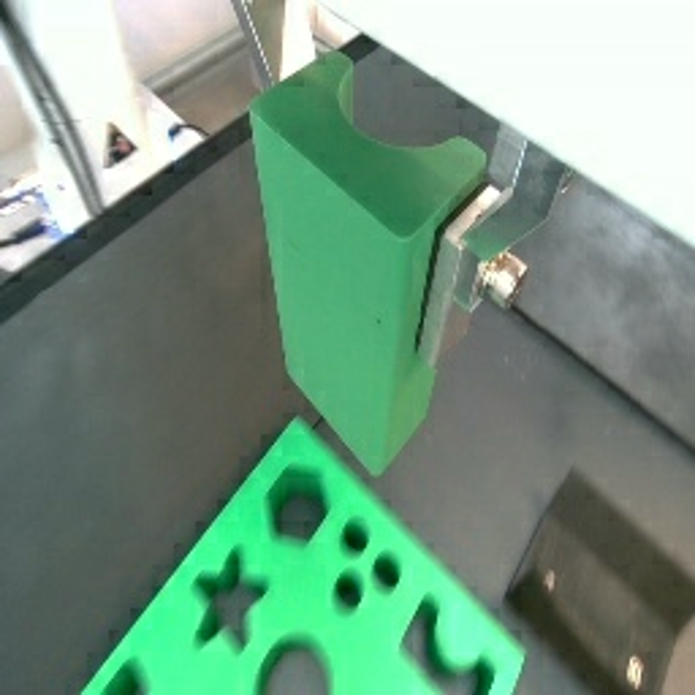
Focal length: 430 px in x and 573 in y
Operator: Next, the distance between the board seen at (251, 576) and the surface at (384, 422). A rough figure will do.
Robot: 216 millimetres.
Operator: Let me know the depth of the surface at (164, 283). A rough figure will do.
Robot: 348 millimetres.
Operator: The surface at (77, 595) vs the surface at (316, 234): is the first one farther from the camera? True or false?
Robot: True.
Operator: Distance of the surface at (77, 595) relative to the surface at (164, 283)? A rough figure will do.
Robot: 193 millimetres.
